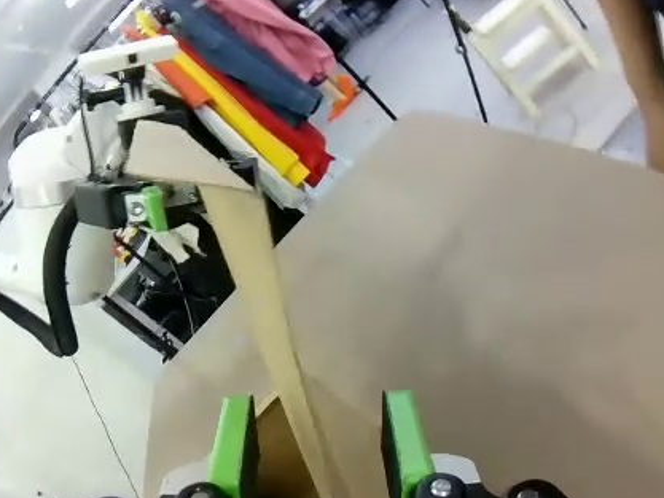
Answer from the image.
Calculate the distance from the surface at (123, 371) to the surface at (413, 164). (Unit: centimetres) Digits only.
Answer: 149.7
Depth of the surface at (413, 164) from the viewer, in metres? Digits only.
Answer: 0.700
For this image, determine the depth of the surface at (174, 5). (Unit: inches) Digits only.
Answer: 64.2
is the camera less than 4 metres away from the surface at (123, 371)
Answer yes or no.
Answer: yes
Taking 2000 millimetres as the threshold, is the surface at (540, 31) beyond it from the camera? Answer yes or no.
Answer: yes
